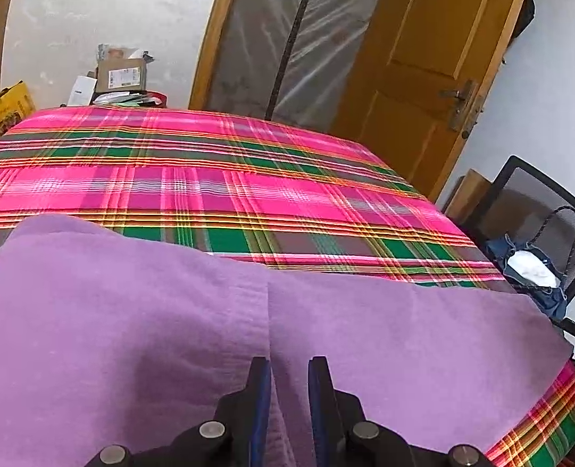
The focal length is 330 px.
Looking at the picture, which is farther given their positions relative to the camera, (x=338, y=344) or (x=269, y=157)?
(x=269, y=157)

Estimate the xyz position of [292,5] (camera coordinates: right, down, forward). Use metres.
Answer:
(0.020, -1.214, 1.413)

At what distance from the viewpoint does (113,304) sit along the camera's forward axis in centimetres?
15.7

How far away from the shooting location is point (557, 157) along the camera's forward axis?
2.554ft

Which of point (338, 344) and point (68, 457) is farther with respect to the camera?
point (338, 344)

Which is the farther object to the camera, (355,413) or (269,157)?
(269,157)

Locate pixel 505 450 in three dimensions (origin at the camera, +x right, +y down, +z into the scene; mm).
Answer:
(167, 156, 164)

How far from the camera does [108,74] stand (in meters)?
1.03

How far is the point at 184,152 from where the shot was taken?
432 millimetres

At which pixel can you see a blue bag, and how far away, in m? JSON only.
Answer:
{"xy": [529, 274], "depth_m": 0.668}

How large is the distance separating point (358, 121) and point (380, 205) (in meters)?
1.25

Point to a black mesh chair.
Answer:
[545,205]

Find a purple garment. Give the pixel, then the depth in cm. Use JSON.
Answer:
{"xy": [108, 333], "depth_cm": 14.3}

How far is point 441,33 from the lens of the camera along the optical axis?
3.169ft

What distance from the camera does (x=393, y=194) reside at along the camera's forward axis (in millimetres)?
533

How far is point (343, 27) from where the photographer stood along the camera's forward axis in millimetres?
1553

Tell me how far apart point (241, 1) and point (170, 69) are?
544 mm

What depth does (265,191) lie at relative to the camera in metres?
0.39

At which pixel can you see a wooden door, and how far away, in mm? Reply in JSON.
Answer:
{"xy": [428, 40], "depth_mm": 1047}

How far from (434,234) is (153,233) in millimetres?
374

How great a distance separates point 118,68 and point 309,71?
101.5 centimetres
